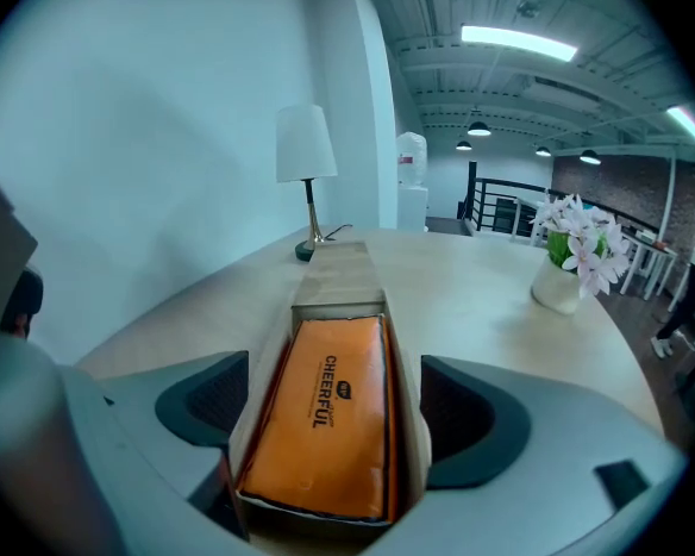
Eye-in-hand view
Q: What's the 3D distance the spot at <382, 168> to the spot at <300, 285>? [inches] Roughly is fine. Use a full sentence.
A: distance from the spot at <382, 168> to the spot at <300, 285> is roughly 39 inches
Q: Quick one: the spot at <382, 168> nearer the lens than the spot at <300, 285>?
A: No.
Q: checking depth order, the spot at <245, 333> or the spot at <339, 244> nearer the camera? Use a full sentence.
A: Depth-wise, of the spot at <245, 333> and the spot at <339, 244>, the nearer is the spot at <245, 333>.
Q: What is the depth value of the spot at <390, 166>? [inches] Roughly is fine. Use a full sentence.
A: Measured from the camera, the spot at <390, 166> is 42 inches away.
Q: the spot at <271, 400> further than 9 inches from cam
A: No.
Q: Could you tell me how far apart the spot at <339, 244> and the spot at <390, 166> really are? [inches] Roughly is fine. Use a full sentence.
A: A straight line from the spot at <339, 244> to the spot at <390, 166> would be 40 inches long.
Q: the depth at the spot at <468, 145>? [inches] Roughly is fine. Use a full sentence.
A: The z-distance from the camera to the spot at <468, 145> is 142 inches.
